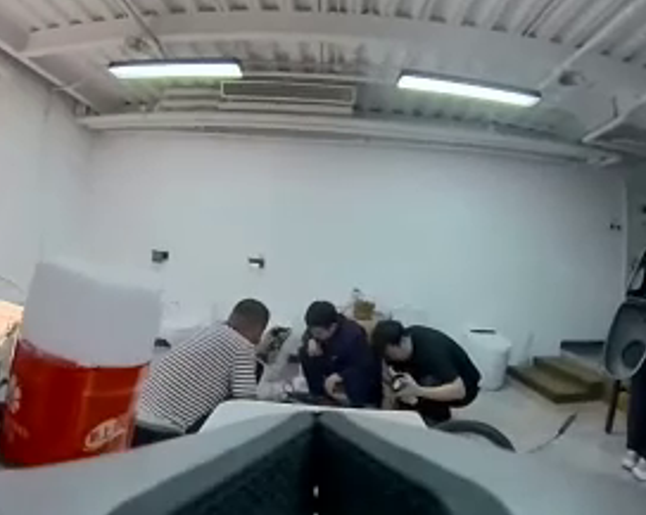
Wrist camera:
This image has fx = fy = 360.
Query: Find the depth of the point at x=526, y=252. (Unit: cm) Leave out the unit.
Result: 384.4
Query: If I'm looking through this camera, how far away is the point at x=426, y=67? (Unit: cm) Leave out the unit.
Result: 290.7
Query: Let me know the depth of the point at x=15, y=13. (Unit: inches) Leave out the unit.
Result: 79.9
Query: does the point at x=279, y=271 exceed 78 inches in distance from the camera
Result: yep
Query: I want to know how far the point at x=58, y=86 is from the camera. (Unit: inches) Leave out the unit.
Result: 125.8
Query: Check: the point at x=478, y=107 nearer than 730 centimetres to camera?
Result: yep
